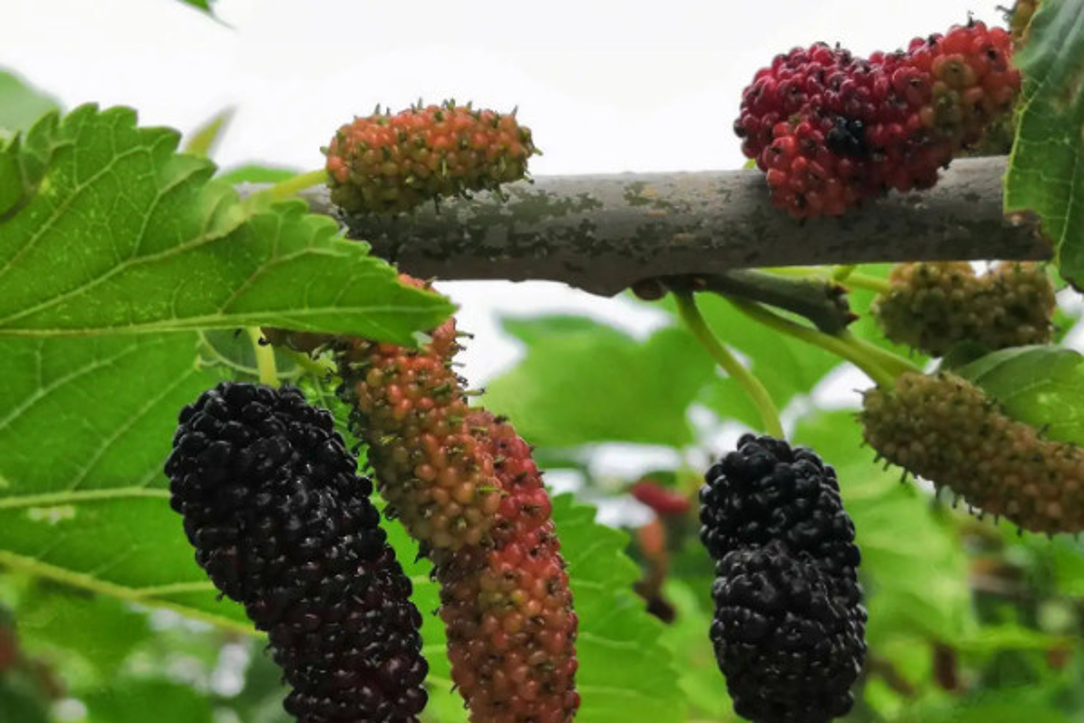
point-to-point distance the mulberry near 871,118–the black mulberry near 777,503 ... 3.6 cm
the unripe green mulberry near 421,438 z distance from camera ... 18.3 cm
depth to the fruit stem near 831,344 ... 22.6 cm
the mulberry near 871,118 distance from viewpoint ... 20.1 cm
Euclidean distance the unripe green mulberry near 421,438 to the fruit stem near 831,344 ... 5.8 cm
